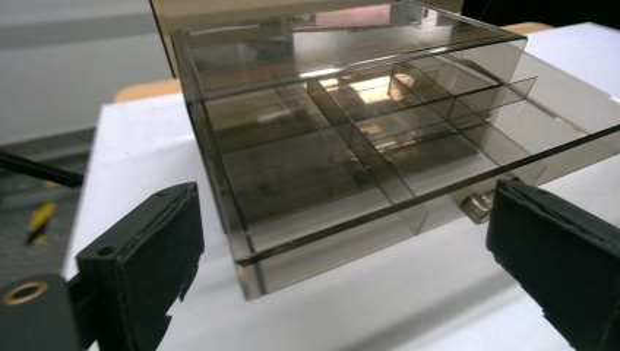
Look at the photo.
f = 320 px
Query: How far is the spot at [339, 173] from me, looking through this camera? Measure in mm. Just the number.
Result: 231
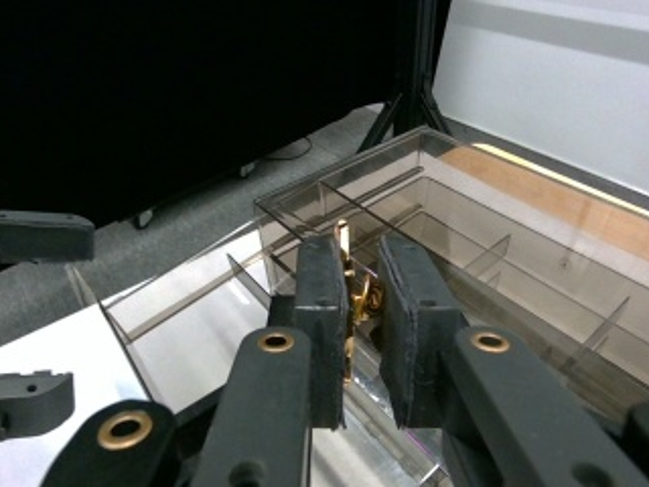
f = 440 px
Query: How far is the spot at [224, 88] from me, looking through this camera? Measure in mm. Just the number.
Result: 1381
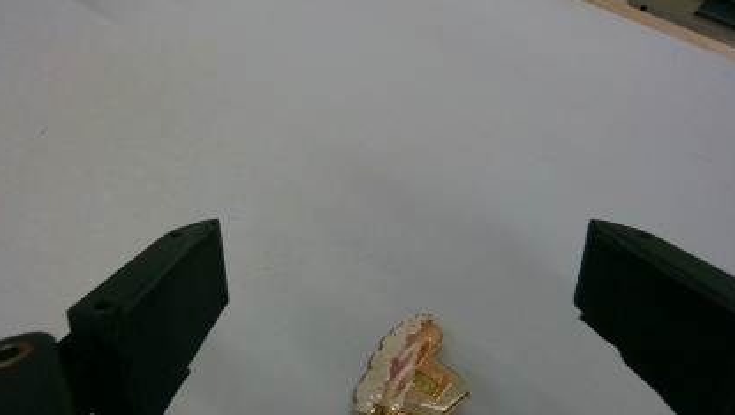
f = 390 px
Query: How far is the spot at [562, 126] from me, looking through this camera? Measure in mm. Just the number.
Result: 215
